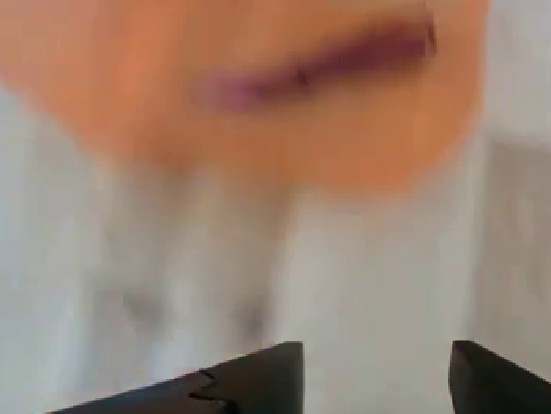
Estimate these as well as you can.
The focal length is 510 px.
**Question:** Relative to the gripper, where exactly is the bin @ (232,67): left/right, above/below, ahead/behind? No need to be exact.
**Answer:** 6 cm to the left, then 7 cm up, then 18 cm forward

